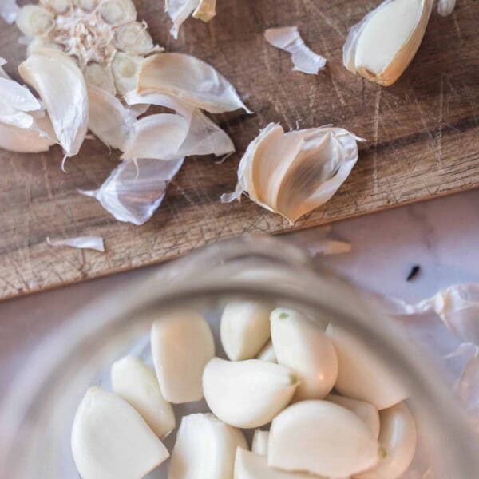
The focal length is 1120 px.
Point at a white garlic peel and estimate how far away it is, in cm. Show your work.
Position in the image: (294, 168)
Edges: (223, 195), (357, 148)
Size in pixels = √((357 - 223)² + (195 - 148)²) = 142 px
True size ≈ 3.5 cm
Depth = focal length · true size / size in pixels = 1120 · 3.5 / 142 = 27.6 cm
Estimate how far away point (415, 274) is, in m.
0.29
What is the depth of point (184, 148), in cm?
27.9
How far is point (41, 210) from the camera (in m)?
0.28
